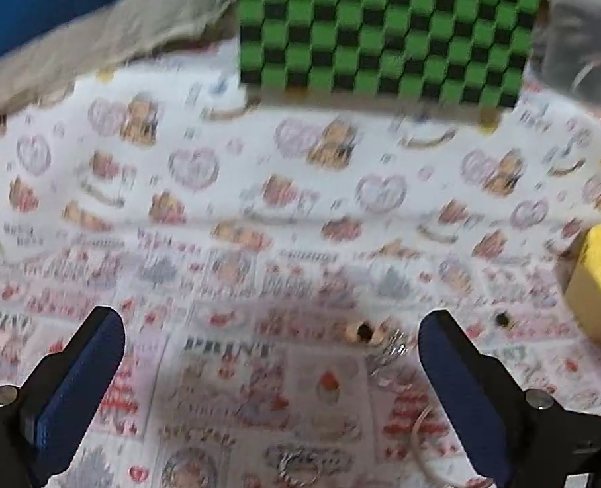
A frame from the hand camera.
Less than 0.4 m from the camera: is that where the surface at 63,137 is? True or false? True
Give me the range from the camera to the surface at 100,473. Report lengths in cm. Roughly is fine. It's about 17 cm away.
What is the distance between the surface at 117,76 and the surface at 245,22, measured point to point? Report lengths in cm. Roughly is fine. It comes to 10 cm.
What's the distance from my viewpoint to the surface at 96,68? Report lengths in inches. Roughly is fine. 9 in.
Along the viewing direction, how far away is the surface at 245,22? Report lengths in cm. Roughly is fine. The depth is 19 cm.
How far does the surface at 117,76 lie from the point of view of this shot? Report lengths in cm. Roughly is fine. 24 cm, roughly.
